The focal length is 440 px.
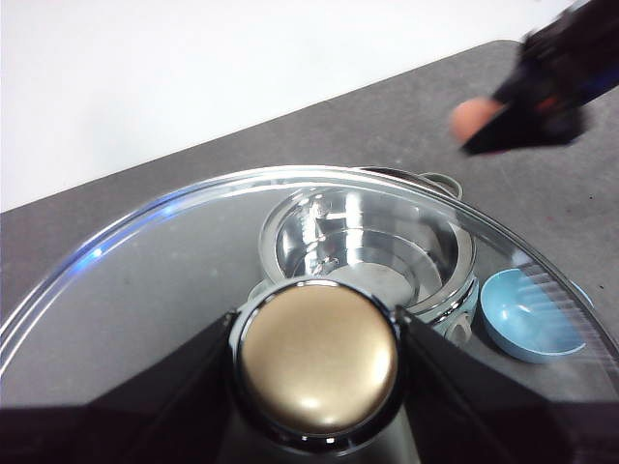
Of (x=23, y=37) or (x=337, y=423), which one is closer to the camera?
(x=337, y=423)

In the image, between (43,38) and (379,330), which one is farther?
(43,38)

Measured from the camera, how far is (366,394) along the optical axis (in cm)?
9.4

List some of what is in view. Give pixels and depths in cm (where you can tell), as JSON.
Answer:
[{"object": "plate", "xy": [530, 318], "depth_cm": 52.3}, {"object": "lid", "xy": [174, 262]}]

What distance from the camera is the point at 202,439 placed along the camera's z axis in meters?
0.10

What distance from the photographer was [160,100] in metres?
0.80

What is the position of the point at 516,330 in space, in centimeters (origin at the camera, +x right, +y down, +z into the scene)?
(23.4, 11.4, 51.6)

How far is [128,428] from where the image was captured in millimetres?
66

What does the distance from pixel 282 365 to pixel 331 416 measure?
0.01 meters

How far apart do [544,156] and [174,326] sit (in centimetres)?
66.2

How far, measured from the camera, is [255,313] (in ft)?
0.35

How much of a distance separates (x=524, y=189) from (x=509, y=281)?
0.24 meters

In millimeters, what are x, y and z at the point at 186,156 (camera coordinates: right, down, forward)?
(-256, -150, 864)

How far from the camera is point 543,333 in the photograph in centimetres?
50.8

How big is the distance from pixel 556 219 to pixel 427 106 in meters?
0.38

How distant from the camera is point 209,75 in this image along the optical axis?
32.24 inches

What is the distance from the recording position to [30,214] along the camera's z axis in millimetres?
773

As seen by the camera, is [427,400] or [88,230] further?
[88,230]
